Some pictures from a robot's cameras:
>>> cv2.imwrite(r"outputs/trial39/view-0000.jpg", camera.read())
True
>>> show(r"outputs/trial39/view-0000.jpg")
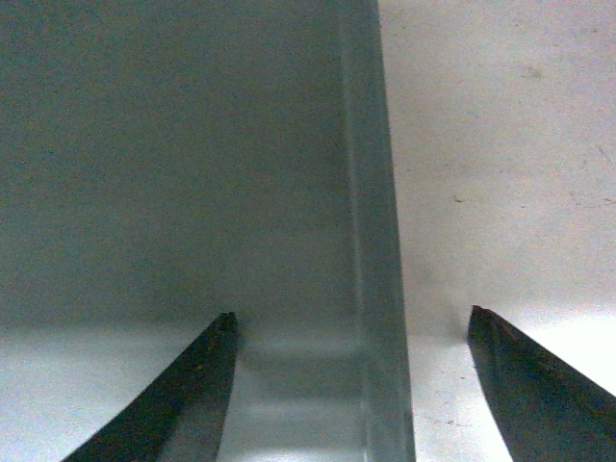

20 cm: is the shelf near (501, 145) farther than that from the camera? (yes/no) no
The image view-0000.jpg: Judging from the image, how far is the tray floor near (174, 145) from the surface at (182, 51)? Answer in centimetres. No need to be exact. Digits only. 3
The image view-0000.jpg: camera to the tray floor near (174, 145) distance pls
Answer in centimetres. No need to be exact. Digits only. 11
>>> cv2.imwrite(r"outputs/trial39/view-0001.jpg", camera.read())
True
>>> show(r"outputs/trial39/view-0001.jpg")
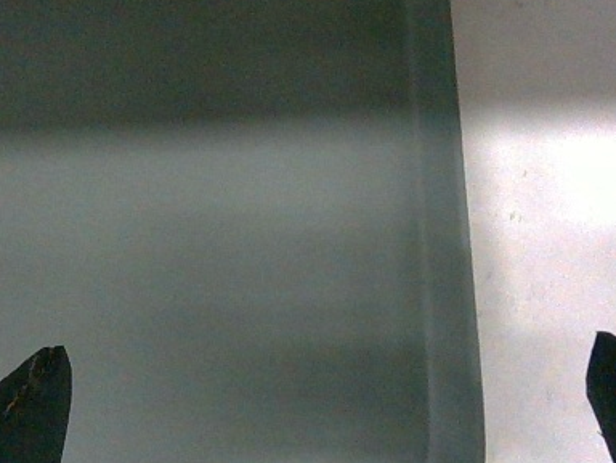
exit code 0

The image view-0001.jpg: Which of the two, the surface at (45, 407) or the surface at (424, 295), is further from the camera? surface at (424, 295)
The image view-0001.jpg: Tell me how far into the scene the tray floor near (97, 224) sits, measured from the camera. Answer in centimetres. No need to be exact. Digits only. 17
